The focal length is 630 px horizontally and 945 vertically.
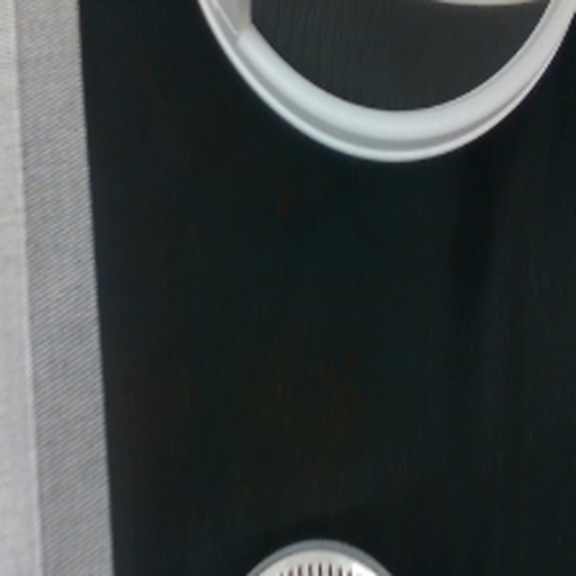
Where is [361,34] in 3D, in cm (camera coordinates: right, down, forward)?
(4.3, -11.3, 42.3)

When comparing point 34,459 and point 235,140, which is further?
point 235,140

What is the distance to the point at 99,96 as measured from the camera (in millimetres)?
421

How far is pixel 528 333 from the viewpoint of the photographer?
1.394ft

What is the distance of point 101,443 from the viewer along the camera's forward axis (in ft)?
1.291

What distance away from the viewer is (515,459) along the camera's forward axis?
16.27 inches

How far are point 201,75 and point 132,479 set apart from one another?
18.2 cm

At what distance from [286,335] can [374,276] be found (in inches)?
2.54

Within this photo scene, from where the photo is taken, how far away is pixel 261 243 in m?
0.417

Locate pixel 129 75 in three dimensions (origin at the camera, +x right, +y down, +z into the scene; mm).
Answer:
(-112, -95, 424)

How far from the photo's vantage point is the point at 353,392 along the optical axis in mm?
410

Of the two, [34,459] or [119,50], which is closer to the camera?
[34,459]

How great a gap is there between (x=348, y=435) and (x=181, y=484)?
4.23 inches

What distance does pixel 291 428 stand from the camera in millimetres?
404

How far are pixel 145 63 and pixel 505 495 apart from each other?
0.303 m

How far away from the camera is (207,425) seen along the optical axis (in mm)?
400

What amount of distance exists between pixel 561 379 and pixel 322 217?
17.4 cm

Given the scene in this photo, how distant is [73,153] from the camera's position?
0.415m

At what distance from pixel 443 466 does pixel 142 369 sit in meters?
0.197

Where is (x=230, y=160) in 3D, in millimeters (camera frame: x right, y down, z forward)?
(-45, -57, 422)
